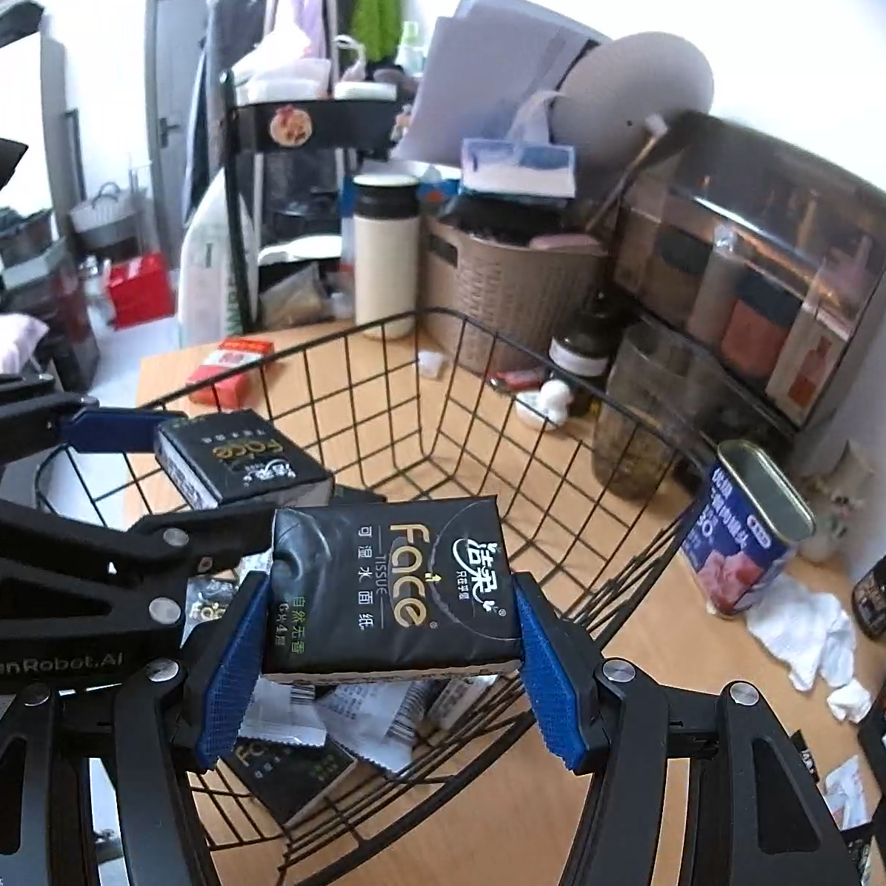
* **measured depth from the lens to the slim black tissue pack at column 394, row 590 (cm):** 10.8
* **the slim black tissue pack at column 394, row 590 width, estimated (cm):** 6.0
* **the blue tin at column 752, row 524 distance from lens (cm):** 21.9
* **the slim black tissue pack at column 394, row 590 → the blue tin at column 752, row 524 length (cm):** 25.5
